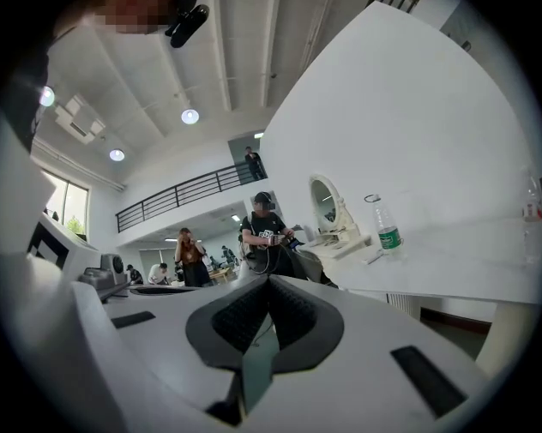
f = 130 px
Pixel x=346, y=242 has a depth from the camera of 1.09m.
Looking at pixel x=242, y=164 and pixel x=258, y=250, what sits nearer the lens is pixel x=258, y=250.
The camera is separated from pixel x=232, y=106 by 3.29m.
